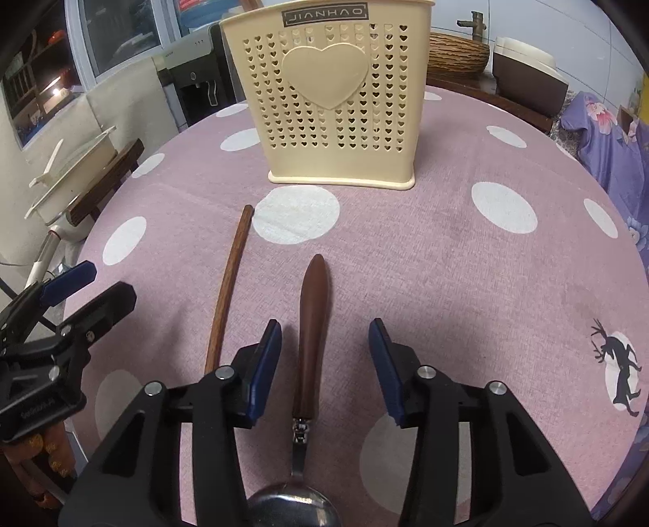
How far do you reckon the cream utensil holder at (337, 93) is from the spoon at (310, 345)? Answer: 16 cm.
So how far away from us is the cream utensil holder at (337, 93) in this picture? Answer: 14 cm.
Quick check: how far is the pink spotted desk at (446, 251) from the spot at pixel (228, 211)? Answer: 18 cm.
